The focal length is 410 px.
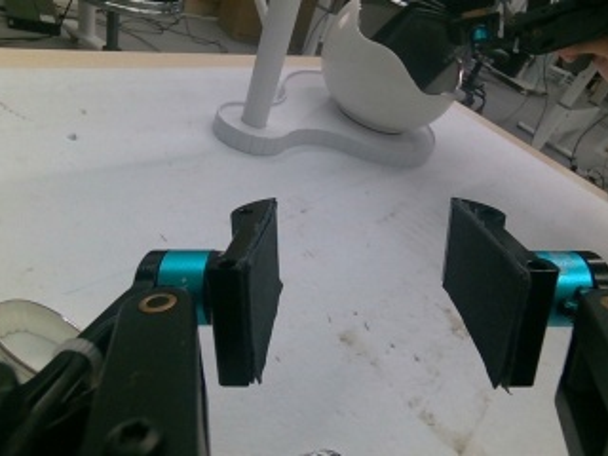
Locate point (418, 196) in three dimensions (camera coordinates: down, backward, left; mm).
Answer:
(-27, -348, -98)

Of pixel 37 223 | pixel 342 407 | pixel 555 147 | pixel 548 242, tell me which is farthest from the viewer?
pixel 555 147

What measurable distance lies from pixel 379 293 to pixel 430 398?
0.212 ft

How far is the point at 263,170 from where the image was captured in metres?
0.30

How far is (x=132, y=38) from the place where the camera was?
203.6 centimetres

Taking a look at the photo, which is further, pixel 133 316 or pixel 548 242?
pixel 548 242

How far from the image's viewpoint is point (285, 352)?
0.19m

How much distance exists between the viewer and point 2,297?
0.17 metres

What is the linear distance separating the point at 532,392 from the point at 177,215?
220mm

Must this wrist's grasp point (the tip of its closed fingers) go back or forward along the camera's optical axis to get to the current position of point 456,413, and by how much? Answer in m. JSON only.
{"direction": "forward", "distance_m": 0.080}

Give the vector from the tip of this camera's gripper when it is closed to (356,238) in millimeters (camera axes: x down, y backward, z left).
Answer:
(-1, -161, -19)

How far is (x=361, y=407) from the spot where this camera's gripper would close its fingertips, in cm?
9.9

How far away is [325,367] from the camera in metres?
0.19

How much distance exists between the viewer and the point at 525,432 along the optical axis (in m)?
0.20

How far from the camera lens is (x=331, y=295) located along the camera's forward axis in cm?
22.7

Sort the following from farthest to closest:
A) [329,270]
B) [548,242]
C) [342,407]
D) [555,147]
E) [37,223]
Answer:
[555,147], [548,242], [329,270], [37,223], [342,407]

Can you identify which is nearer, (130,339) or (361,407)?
(130,339)

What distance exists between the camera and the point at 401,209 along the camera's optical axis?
1.055 feet

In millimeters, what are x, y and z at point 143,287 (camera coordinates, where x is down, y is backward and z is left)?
(12, -81, 31)

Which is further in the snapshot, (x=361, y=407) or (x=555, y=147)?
(x=555, y=147)

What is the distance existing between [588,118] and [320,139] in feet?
11.05

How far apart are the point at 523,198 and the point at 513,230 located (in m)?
0.09

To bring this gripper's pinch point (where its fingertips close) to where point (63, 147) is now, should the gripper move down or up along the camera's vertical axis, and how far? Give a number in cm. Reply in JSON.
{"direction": "up", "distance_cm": 5.6}

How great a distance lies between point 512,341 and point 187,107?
1.038 feet

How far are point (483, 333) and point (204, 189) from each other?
208 millimetres

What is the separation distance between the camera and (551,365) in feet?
0.78

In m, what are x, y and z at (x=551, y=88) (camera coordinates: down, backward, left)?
(-1.257, -3.560, -2.228)
